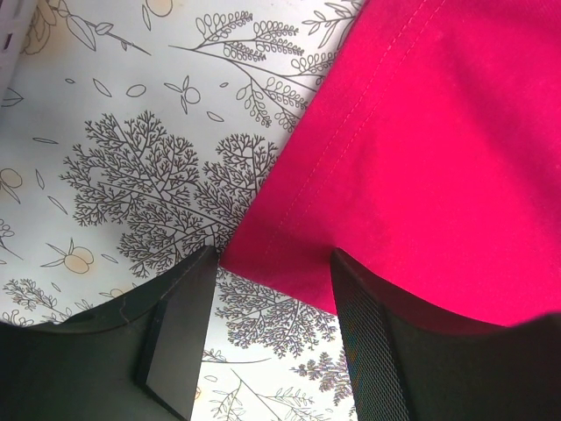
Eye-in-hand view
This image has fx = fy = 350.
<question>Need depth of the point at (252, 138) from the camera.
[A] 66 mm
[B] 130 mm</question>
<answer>B</answer>
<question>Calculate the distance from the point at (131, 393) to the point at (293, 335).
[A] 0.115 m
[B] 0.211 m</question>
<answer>A</answer>
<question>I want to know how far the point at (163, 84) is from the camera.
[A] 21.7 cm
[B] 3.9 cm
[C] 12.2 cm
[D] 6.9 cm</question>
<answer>C</answer>
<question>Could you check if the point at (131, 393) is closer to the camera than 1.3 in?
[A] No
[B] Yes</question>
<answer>A</answer>
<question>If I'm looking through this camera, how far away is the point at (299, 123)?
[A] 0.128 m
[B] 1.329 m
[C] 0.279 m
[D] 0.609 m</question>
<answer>A</answer>
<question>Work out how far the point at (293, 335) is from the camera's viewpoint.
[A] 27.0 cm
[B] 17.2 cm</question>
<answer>B</answer>
